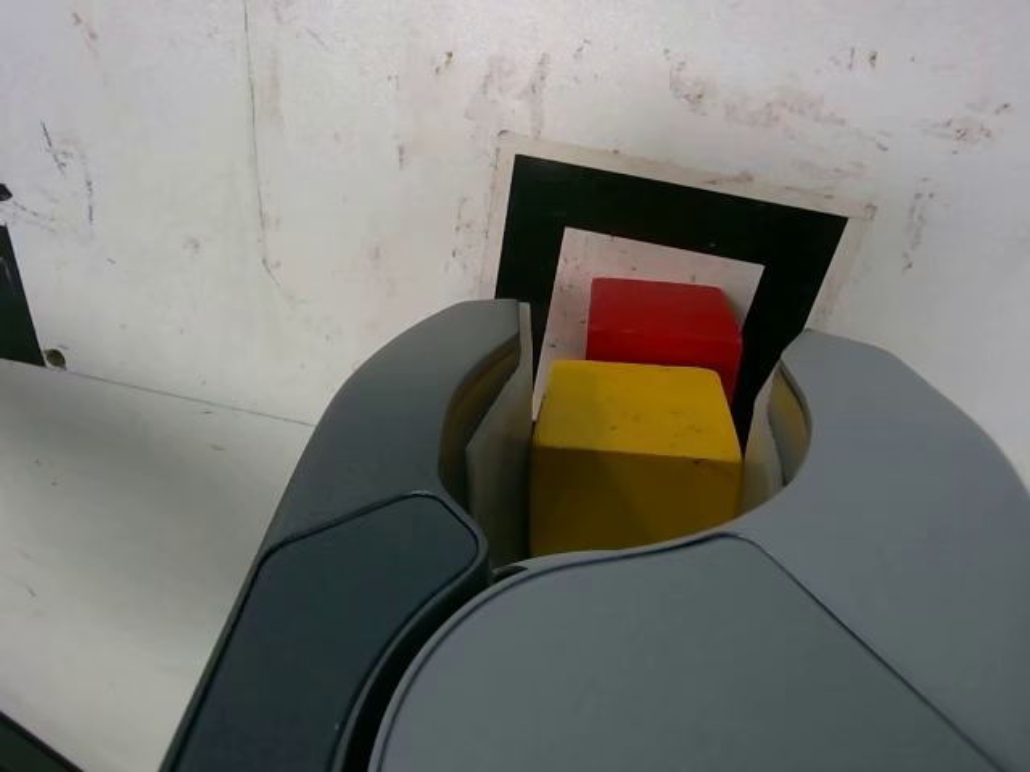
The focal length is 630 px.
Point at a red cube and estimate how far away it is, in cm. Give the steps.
Location: (646, 322)
Opposite edges: (589, 317), (740, 347)
Span in pixels = √((740 - 589)² + (347 - 317)²) = 154 px
True span ≈ 4.0 cm
Distance from the camera = focal length × true span / span in pixels = 630 × 4.0 / 154 = 16.4 cm
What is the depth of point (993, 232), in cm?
17.5
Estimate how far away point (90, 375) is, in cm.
24.3
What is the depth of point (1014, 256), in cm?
17.7
